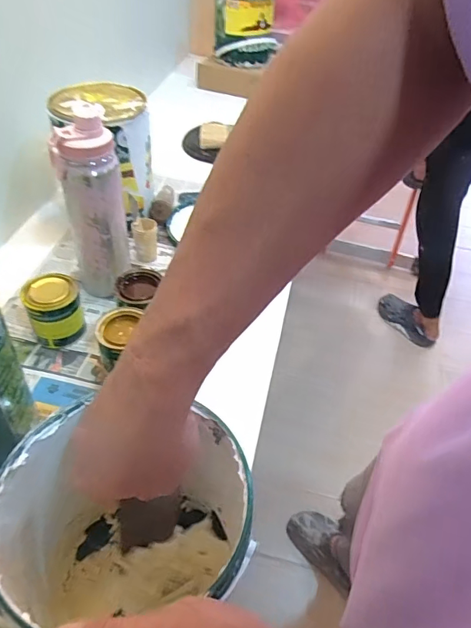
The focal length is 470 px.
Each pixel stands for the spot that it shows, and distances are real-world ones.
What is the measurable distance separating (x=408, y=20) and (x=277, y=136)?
0.225 feet

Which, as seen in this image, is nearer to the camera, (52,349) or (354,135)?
(354,135)

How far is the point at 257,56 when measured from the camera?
4.246 feet

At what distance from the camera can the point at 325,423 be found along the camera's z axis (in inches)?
59.41

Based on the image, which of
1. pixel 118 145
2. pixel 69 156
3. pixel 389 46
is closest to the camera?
pixel 389 46

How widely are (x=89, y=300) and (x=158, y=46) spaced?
1.126m

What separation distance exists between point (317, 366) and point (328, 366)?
44mm

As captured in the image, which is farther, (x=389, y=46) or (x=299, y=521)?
(x=299, y=521)

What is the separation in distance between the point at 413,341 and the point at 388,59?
1.700 meters

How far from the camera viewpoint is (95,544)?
470mm

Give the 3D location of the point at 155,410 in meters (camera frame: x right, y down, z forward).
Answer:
(-0.044, 0.053, 0.255)

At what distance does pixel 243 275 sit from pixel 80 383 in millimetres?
441

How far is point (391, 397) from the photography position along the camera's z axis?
5.198ft

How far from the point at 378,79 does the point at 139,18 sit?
57.81 inches

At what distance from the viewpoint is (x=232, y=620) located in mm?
253

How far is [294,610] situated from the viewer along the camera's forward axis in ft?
3.783

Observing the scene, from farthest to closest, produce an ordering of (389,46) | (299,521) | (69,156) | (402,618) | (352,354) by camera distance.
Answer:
1. (352,354)
2. (299,521)
3. (69,156)
4. (402,618)
5. (389,46)

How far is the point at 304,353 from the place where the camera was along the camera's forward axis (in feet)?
5.487

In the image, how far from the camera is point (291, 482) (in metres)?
1.342

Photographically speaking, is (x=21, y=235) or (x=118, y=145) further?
(x=21, y=235)

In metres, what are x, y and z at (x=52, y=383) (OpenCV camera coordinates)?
(-0.237, 0.091, 0.605)

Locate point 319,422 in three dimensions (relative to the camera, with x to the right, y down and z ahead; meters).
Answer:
(0.272, 0.350, 1.511)

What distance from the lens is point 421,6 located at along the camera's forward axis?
0.189m
